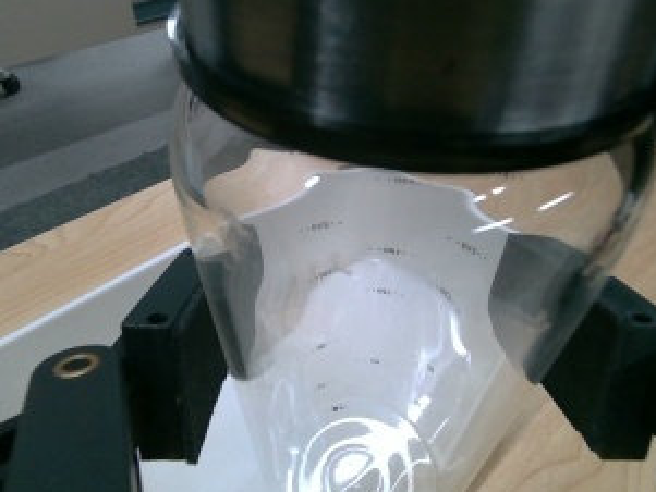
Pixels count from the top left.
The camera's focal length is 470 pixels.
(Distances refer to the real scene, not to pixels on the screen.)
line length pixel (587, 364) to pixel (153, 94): 187 centimeters.
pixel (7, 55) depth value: 118 centimeters.
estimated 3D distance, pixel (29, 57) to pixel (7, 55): 5 centimeters.
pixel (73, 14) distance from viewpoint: 121 centimeters.
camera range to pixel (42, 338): 19 centimeters.
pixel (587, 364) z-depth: 8 centimeters.
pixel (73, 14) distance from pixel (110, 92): 52 centimeters.
